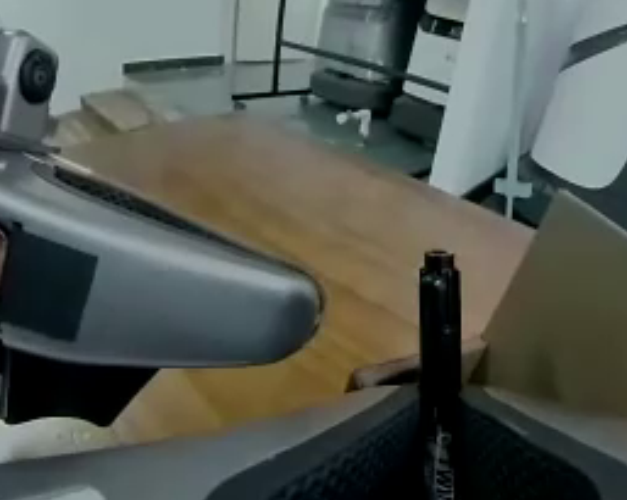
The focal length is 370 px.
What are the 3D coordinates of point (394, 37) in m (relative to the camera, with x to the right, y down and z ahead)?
(0.398, -1.207, 1.859)

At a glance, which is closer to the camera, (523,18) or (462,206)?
(462,206)

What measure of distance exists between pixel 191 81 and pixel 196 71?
0.342 m

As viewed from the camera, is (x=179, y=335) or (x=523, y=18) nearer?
(x=179, y=335)

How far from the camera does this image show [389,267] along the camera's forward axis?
0.312 meters

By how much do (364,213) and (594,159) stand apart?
94.2cm

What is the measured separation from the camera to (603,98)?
78.5 centimetres

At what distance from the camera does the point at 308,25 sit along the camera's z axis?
131.92 inches

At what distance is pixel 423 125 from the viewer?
67.69 inches

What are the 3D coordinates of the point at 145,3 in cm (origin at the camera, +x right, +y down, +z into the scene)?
(-139.6, -177.0, 250.3)

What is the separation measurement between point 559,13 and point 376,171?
129.0 centimetres

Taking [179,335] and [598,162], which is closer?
[179,335]

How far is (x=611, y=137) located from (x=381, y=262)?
0.988 m

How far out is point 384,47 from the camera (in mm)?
1891

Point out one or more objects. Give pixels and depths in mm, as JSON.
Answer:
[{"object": "black marker", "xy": [437, 389], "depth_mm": 101}]

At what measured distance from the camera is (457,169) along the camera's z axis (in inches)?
40.68

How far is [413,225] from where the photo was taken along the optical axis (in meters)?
0.368

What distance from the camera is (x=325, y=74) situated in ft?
7.241
